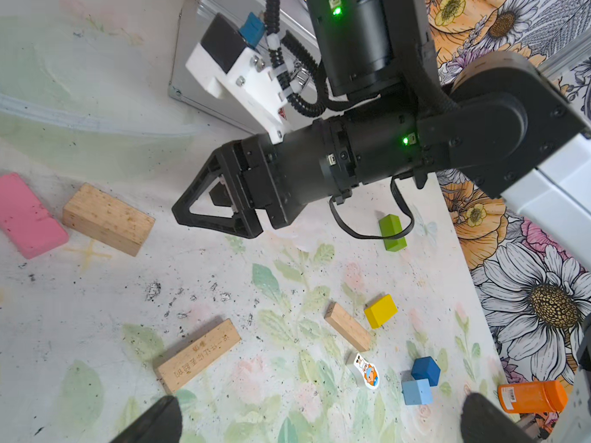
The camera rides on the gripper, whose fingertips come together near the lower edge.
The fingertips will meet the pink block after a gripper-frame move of 0.242 metres left, 0.020 metres up and 0.157 metres forward.
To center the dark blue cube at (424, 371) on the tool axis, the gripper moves 0.160 metres right and 0.275 metres down.
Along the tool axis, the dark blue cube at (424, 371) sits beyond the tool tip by 0.260 metres.
